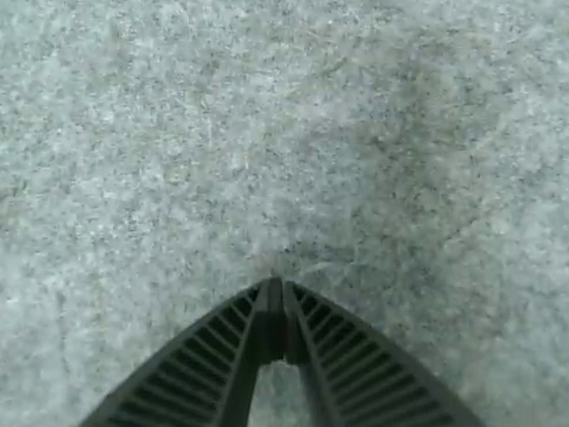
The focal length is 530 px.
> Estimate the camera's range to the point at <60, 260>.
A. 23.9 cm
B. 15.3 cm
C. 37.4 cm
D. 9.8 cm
B
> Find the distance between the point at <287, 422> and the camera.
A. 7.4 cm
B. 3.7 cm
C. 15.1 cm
C
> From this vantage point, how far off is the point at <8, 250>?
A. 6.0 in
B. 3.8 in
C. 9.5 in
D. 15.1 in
A
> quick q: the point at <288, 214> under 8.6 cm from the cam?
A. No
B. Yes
A
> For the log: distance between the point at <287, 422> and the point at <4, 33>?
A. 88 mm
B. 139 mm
B
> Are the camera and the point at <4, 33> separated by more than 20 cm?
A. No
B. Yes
A
